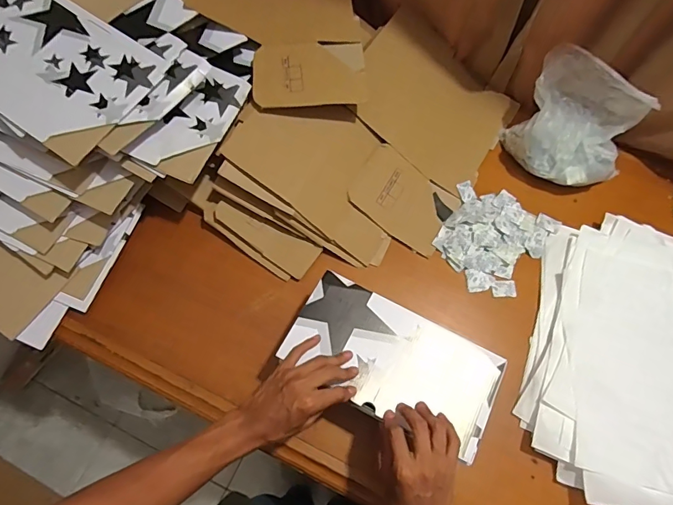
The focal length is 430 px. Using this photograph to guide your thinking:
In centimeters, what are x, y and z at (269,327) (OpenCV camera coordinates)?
(-11.1, 12.3, 71.6)

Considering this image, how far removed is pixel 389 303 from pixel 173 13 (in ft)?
1.890

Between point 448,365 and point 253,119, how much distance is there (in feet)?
1.608

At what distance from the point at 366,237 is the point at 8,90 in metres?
0.587

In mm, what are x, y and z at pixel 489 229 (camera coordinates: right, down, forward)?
(268, -41, 764)

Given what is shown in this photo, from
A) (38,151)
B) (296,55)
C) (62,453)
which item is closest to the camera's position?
(38,151)

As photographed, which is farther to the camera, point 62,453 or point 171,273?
point 62,453

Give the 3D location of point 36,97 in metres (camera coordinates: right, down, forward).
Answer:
(-0.428, -0.220, 0.622)

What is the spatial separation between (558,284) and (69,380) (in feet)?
4.732

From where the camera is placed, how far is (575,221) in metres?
0.791

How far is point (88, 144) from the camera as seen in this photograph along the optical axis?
2.006 feet

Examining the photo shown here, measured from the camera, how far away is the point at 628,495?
1.940ft

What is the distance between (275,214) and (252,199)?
1.78 inches

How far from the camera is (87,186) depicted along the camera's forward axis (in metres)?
0.675

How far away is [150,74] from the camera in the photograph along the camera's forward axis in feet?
2.112

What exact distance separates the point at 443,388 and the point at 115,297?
1.773ft

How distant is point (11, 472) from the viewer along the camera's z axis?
1.293 metres

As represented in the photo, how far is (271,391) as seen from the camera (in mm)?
522

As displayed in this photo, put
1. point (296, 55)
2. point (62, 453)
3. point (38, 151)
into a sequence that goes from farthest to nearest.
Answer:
point (62, 453)
point (296, 55)
point (38, 151)

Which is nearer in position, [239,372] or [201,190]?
[239,372]

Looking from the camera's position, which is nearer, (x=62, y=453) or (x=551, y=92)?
(x=551, y=92)

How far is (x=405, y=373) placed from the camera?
583 millimetres

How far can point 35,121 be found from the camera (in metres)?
0.617
